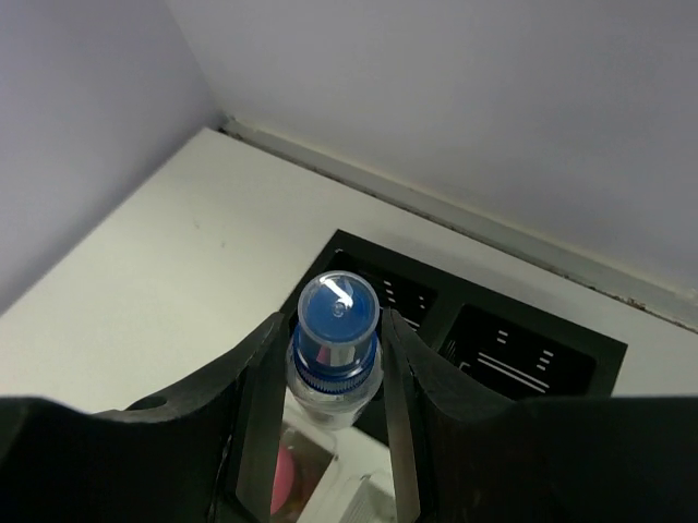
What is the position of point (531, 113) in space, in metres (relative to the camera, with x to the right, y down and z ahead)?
(0.141, -0.118, 0.333)

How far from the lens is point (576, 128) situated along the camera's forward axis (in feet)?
1.047

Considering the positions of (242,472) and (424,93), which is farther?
(424,93)

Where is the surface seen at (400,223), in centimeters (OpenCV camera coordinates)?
(5.3, -4.4, 46.5)

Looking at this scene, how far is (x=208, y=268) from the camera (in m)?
0.482

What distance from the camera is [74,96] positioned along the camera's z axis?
0.479m

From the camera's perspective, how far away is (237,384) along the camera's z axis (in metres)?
0.085

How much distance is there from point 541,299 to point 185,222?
411mm

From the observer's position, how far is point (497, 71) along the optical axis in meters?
0.323

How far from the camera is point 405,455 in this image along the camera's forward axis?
87 millimetres

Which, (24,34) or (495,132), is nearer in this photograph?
(495,132)

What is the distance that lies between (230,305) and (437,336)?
0.266 meters

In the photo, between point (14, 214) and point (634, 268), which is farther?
point (14, 214)

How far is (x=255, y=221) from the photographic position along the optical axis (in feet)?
1.665

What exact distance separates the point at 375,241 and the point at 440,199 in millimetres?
92

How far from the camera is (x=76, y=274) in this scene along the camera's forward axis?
520mm

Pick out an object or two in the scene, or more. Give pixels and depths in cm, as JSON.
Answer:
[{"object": "blue-capped pen", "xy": [339, 311], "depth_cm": 12.2}]

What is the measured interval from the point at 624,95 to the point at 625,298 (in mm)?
188
